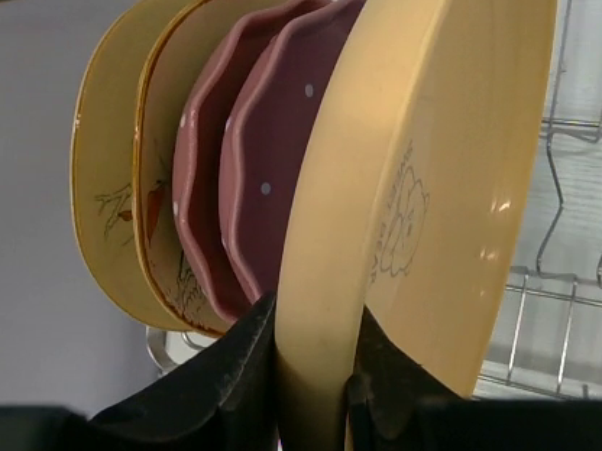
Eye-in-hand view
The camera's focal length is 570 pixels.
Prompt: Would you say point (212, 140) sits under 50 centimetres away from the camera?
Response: Yes.

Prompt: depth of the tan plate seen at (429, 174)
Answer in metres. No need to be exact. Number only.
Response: 0.19

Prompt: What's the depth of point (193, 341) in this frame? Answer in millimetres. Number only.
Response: 487

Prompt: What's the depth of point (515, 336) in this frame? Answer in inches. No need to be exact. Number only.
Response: 15

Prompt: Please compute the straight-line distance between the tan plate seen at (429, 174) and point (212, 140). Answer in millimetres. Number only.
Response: 108

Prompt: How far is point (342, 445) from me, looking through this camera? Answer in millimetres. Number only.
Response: 101

